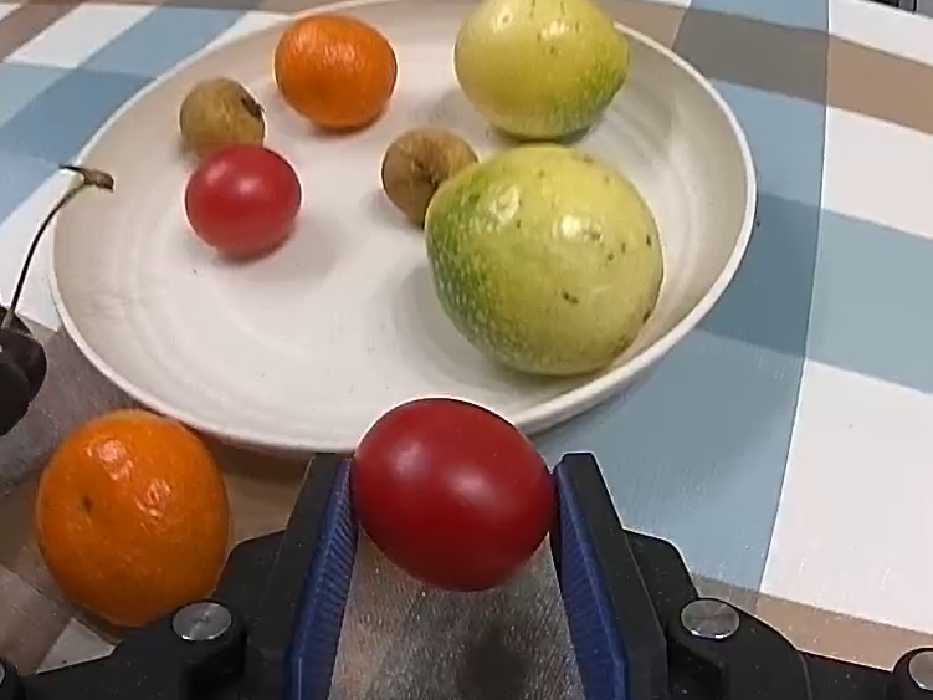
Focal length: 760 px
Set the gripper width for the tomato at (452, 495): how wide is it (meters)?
0.031 meters.
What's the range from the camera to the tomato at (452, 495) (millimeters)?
107 millimeters.
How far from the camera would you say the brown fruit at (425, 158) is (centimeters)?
21.9 centimeters.
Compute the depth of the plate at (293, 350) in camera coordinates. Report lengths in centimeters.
20.7 centimeters.
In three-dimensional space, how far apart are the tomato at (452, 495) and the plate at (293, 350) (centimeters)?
11.0 centimeters.
